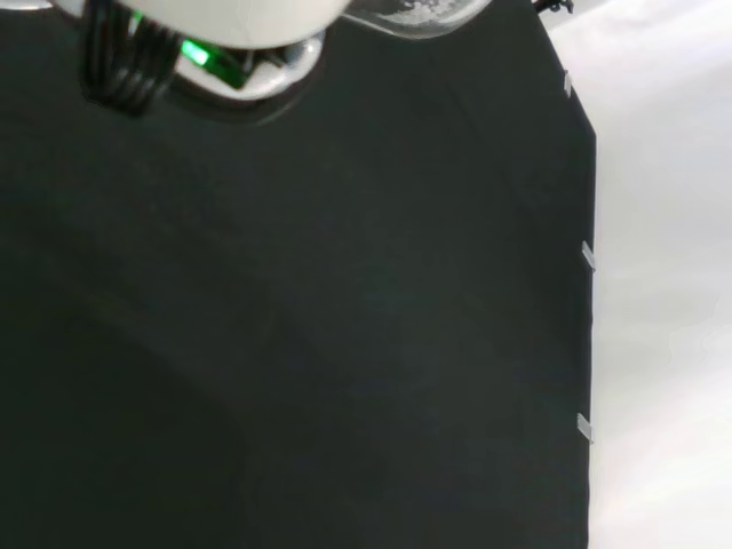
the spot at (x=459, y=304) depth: 621 millimeters
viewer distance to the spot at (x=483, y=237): 690 millimeters
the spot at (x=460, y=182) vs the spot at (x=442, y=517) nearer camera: the spot at (x=442, y=517)
